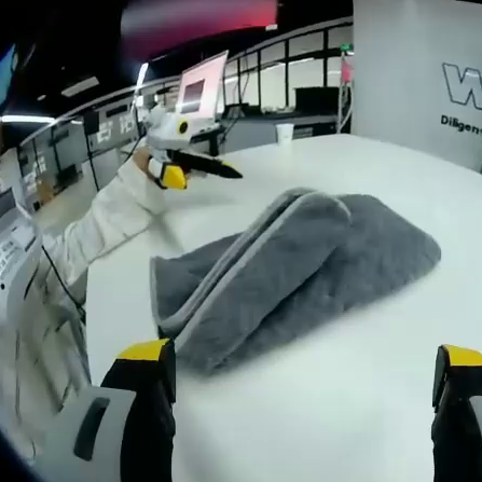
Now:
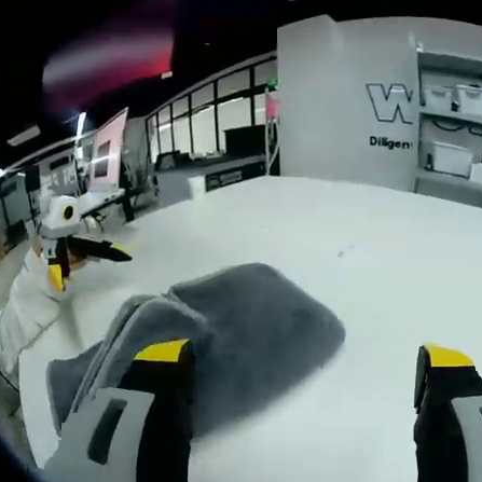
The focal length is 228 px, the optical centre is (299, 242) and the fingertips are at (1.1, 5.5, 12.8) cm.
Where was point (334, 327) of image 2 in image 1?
[434, 248]
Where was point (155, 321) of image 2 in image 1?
[317, 209]
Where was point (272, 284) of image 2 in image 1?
[385, 210]
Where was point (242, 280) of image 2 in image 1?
[362, 204]
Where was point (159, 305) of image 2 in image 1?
[320, 196]
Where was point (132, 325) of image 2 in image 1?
[293, 210]
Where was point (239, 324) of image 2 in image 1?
[368, 231]
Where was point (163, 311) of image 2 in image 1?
[323, 201]
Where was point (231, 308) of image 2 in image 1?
[362, 220]
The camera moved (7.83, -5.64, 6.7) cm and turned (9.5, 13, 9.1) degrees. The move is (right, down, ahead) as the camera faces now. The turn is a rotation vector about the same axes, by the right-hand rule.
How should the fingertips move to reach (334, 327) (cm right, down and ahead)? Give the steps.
Match in image 1: (434, 248)
Lens distortion: too large to triangulate
Depth by eye ≈ 22.7 cm
Right of the camera ≈ 3.7 cm
Down from the camera ≈ 9.0 cm
From the fingertips = (right, down, depth) − fingertips = (3.7, 9.0, 22.7) − (1.1, 5.5, 12.8) = (2.6, 3.5, 9.9) cm
Between the fingers? no
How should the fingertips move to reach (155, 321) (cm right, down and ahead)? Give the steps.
Match in image 1: (317, 209)
Lens distortion: too large to triangulate
Depth by eye ≈ 14.7 cm
Right of the camera ≈ -11.4 cm
Down from the camera ≈ 6.3 cm
From the fingertips = (right, down, depth) − fingertips = (-11.4, 6.3, 14.7) − (1.1, 5.5, 12.8) = (-12.5, 0.8, 1.9) cm
Between the fingers? no
